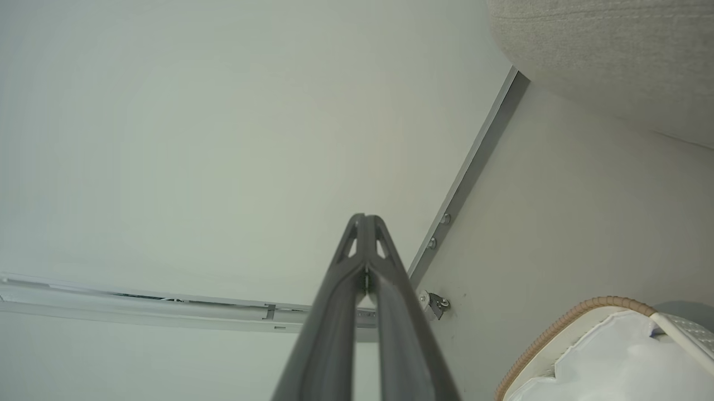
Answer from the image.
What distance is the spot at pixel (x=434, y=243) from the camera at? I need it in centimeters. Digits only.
89.9

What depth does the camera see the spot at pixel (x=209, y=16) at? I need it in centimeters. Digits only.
48.8

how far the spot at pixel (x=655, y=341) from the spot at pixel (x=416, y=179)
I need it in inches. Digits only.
20.2

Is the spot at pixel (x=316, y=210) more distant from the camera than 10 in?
yep

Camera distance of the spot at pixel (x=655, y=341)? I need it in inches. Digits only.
12.0

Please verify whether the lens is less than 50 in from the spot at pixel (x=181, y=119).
yep

